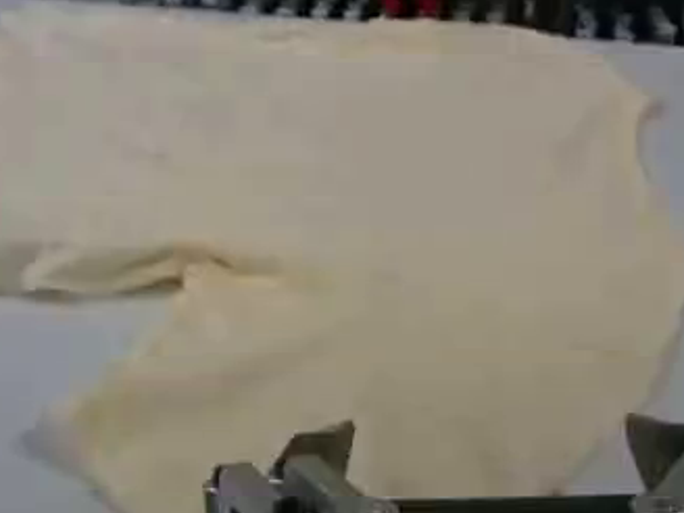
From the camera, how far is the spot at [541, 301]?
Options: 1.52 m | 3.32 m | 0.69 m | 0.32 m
0.32 m
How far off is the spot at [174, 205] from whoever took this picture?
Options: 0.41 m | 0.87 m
0.41 m
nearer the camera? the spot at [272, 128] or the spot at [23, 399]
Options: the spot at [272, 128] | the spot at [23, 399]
the spot at [23, 399]
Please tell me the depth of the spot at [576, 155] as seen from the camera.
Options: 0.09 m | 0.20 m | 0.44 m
0.44 m
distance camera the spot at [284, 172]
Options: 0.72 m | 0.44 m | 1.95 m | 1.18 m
0.44 m
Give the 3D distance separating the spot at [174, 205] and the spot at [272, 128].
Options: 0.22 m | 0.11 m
0.11 m
